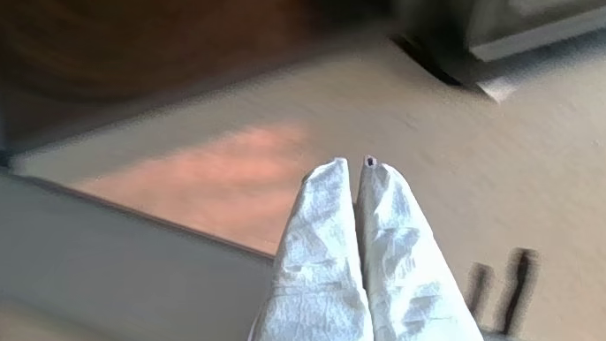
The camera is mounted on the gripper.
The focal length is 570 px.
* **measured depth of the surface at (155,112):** 44.9 cm
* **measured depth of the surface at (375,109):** 42.6 cm
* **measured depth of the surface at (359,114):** 42.8 cm
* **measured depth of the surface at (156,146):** 45.1 cm
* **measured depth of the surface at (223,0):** 39.5 cm
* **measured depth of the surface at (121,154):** 45.5 cm
